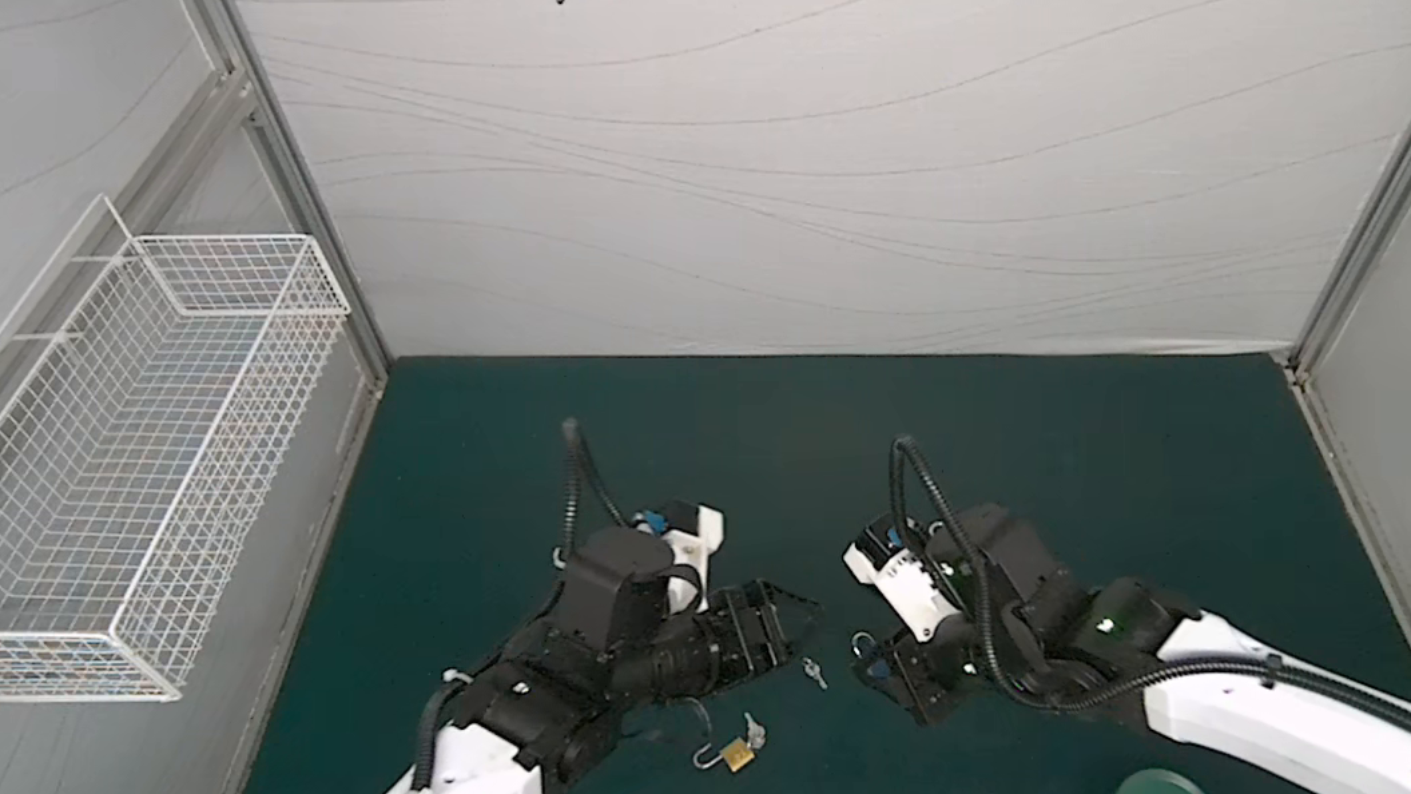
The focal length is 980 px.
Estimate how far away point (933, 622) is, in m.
0.722
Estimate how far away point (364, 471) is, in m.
1.142
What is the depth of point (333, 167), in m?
1.055
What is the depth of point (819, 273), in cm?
117.4
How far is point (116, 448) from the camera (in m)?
0.734
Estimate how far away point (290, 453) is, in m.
0.733
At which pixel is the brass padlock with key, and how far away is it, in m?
(736, 754), 0.904 m
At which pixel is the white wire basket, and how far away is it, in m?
(74, 530), 0.691 m
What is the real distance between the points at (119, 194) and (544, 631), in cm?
55.2
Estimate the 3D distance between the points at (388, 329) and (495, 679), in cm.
79.0
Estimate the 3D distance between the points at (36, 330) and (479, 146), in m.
0.456
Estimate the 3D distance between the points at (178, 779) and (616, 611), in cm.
55.2
